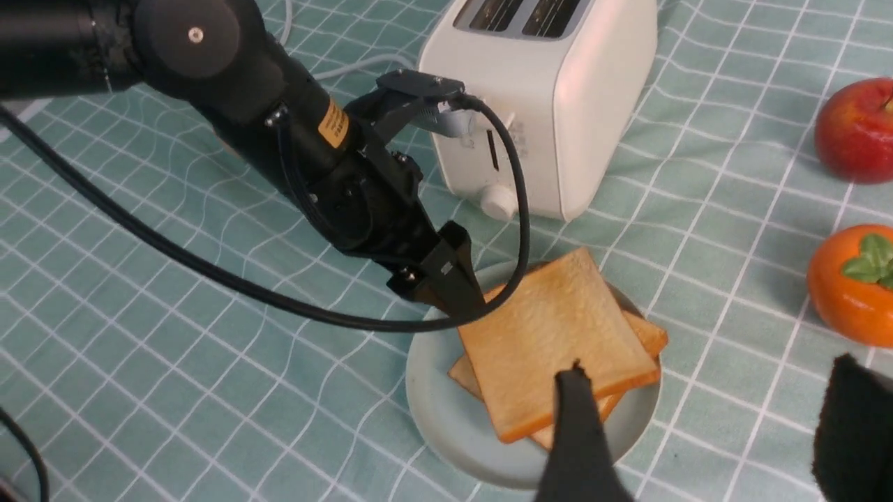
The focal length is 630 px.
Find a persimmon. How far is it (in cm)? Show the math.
Location: (851, 263)
Endpoints: (849, 228), (849, 338)
Span in pixels = 338 - 228 = 110 px
Real span ≈ 7.4 cm
Depth = focal length × real span / span in pixels = 630 × 7.4 / 110 = 42.4 cm
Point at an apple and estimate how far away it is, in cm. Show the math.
Location: (854, 120)
Endpoints: (853, 83), (853, 181)
Span in pixels = 181 - 83 = 98 px
Real span ≈ 7.5 cm
Depth = focal length × real span / span in pixels = 630 × 7.5 / 98 = 48.2 cm
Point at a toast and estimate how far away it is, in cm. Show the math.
Location: (559, 326)
Endpoints: (475, 375), (622, 313)
Span in pixels = √((622 - 475)² + (375 - 313)²) = 160 px
Real span ≈ 11.3 cm
Depth = focal length × real span / span in pixels = 630 × 11.3 / 160 = 44.5 cm
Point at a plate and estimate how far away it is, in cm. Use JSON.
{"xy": [451, 417], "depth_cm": 47.7}
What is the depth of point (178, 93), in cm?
30.0
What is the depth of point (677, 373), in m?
0.46
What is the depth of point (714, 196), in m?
0.54
